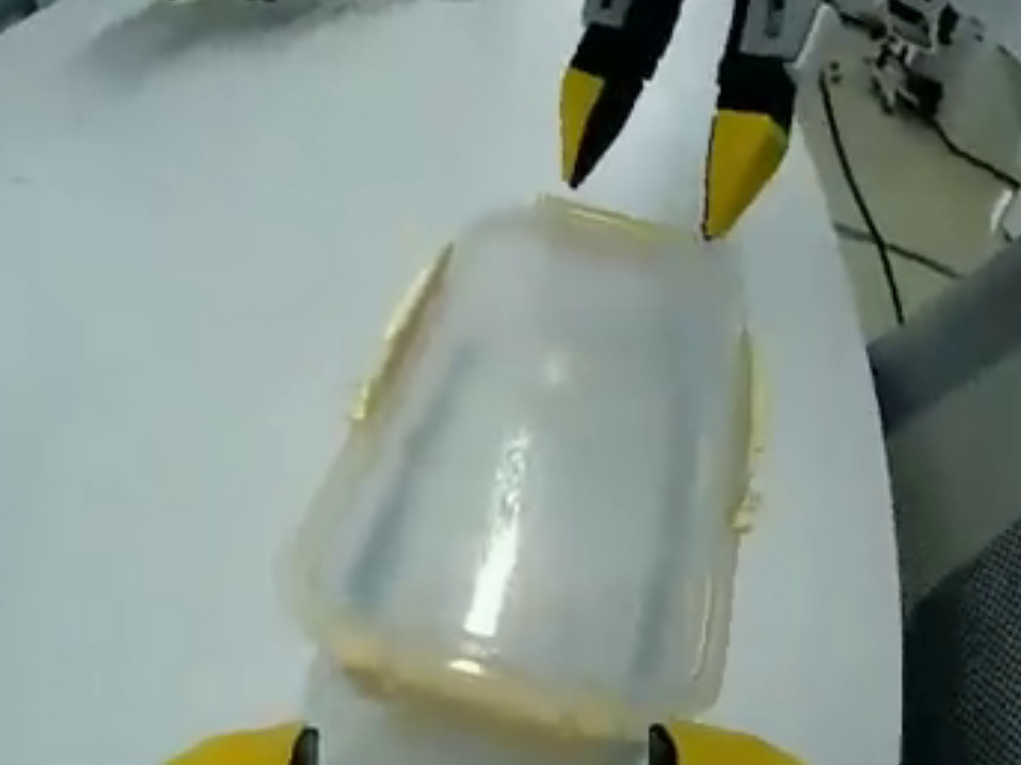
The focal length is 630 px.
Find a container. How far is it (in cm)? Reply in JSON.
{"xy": [513, 546], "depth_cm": 22.8}
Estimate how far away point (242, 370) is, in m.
0.26
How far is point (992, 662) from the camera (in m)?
0.20
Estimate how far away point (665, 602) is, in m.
0.22
